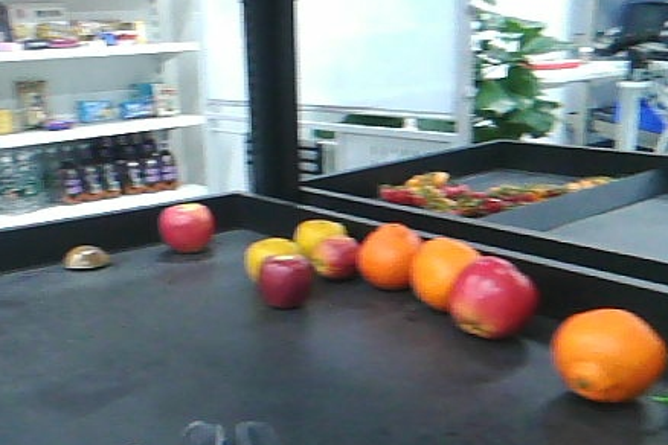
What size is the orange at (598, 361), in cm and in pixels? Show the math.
Physical size ≈ 9.5 cm
Endpoints: (571, 389), (642, 318)
Size in the image = √((642 − 571)² + (389 − 318)²) = 100 px
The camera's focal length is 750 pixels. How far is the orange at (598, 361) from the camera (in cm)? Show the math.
Depth = focal length × physical size / size in the image = 750 × 9.5 / 100 = 71.2 cm
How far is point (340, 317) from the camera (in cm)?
100.3
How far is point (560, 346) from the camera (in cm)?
74.8
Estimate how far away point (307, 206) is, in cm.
136.1
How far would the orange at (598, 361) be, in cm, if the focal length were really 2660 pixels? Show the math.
Depth = focal length × physical size / size in the image = 2660 × 9.5 / 100 = 252.7 cm
